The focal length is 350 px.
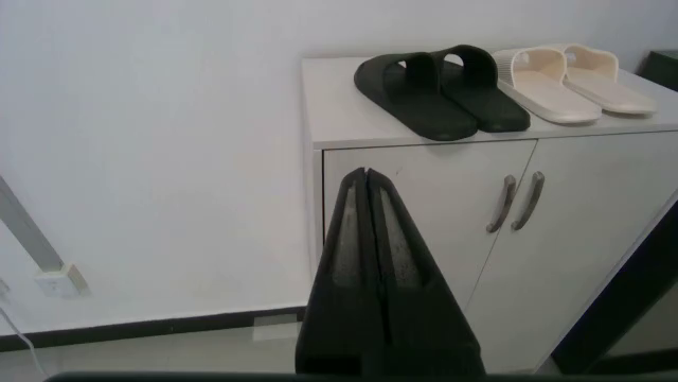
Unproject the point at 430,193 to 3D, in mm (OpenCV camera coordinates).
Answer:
(96, -1, 356)

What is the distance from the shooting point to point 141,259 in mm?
684

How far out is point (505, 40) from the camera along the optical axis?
1.764ft

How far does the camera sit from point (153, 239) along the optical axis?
2.156ft

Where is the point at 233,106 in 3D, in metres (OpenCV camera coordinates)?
(-0.159, -0.135, 0.530)

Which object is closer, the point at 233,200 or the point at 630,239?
the point at 630,239

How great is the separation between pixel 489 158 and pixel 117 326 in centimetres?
86.1

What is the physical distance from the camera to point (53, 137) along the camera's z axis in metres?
0.517

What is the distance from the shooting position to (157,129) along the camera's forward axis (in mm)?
533

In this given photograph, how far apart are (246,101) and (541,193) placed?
0.421 m

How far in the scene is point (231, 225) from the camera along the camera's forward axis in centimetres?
66.5

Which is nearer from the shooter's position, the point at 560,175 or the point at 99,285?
the point at 560,175

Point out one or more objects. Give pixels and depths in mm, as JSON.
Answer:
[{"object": "black slippers", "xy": [440, 90], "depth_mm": 355}]

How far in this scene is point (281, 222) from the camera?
67.6cm

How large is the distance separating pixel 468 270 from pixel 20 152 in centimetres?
68.4

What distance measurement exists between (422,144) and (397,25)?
272mm

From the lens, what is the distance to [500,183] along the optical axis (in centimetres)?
36.3

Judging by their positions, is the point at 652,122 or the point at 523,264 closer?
the point at 652,122
